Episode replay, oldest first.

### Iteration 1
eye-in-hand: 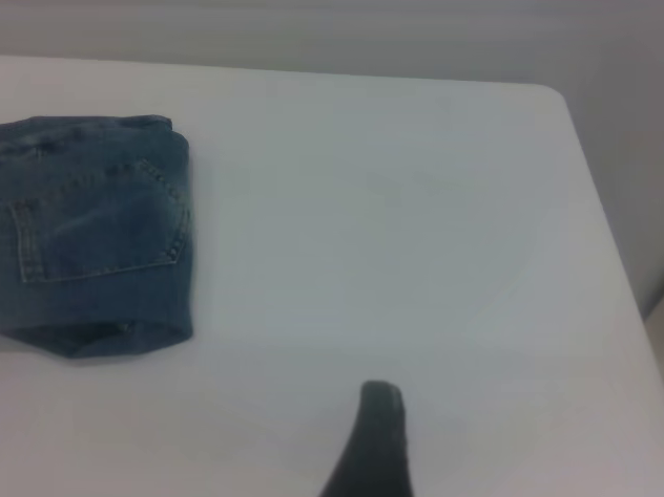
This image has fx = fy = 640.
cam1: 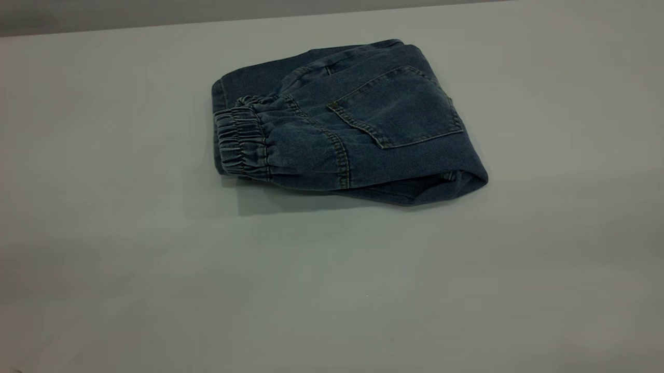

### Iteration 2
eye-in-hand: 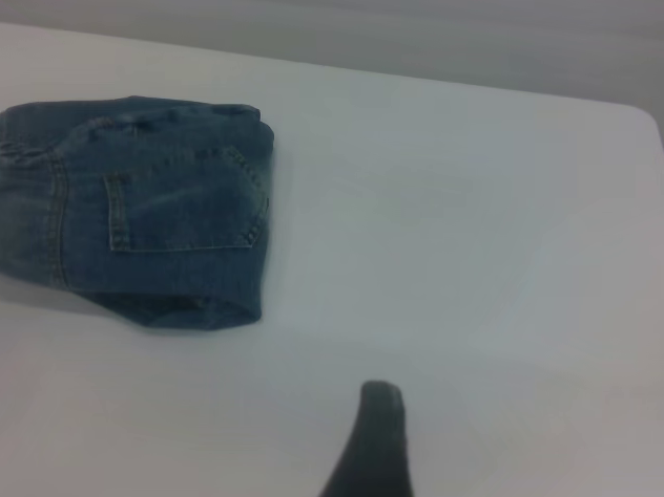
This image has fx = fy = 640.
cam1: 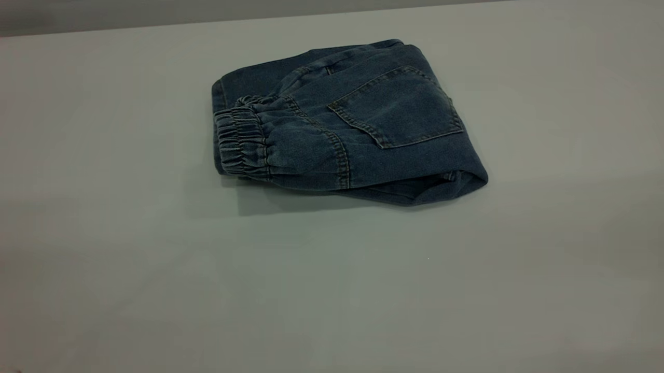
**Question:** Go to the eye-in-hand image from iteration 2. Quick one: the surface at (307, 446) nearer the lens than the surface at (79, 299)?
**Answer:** yes

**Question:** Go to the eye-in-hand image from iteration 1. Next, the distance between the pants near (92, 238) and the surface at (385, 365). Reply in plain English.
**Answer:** Approximately 239 mm.

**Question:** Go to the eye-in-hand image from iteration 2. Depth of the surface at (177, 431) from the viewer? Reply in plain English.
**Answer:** Its depth is about 420 mm.

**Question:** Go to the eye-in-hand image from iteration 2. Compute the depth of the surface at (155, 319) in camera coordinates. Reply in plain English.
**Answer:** Looks like 469 mm.

